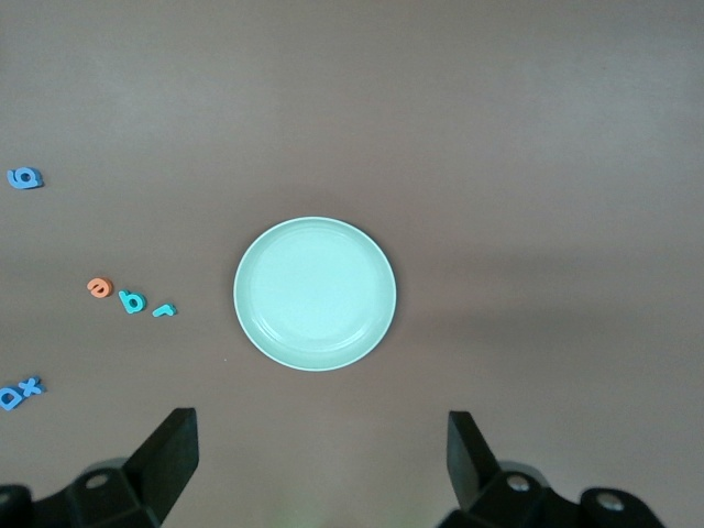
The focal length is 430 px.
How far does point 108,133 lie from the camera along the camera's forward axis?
0.497 meters

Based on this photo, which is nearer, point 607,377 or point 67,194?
point 67,194

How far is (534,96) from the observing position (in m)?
0.492

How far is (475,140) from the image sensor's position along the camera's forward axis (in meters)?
0.502

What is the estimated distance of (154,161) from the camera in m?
0.505

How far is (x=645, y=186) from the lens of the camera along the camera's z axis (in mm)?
517

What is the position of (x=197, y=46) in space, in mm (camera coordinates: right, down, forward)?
(-177, -247, 476)

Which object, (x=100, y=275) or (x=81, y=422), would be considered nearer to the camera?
(x=100, y=275)

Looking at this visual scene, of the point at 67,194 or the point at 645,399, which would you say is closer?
the point at 67,194

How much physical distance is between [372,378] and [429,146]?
0.308 meters

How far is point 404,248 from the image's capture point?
0.531 m

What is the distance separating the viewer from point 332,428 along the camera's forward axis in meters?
0.590

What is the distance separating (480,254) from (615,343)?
0.741 ft

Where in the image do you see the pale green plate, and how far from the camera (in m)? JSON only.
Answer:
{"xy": [316, 293], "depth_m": 0.539}

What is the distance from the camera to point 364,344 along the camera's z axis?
54.3cm

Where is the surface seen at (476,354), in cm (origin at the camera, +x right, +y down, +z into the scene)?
(16.2, 11.8, 56.5)

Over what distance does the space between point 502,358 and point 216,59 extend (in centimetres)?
51.0

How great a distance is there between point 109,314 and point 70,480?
0.267m
